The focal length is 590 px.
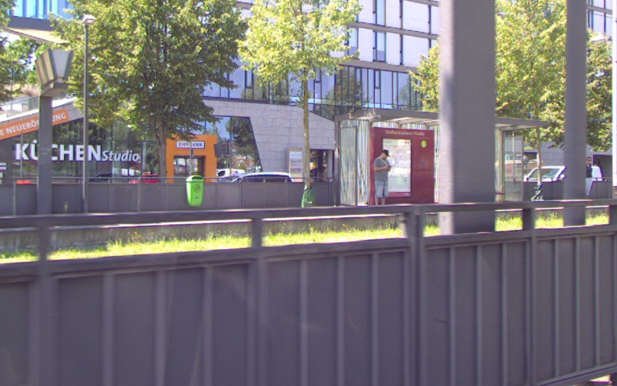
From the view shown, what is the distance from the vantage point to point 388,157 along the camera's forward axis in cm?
1759

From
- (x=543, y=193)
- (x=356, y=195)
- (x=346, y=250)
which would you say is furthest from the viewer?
(x=356, y=195)

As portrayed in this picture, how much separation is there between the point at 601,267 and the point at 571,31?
2039cm

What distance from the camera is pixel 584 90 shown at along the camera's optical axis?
3987cm

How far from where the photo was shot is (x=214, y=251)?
9.85m

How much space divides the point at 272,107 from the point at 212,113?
17.4m

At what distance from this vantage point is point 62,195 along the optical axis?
43.3 ft

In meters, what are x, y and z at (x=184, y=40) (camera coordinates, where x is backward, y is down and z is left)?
(-23.46, -5.95, 5.05)

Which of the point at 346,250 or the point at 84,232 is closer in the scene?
the point at 346,250

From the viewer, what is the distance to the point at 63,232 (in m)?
10.5

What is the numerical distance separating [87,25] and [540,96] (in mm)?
23638

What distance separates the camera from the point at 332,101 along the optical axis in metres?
48.0

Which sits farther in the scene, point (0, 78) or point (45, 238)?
point (0, 78)

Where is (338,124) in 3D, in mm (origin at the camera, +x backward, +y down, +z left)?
(-47800, -5324, -2391)

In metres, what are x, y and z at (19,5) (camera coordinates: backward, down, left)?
(-12.22, -3.89, 6.26)

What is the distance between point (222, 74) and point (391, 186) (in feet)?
43.4

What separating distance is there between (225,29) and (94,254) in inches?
652

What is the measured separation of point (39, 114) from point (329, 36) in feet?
86.7

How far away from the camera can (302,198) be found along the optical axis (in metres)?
17.1

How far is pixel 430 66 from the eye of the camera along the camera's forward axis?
36.0m

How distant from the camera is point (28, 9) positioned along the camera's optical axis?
12.2 meters

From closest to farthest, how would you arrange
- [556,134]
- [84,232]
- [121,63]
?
[556,134] → [84,232] → [121,63]
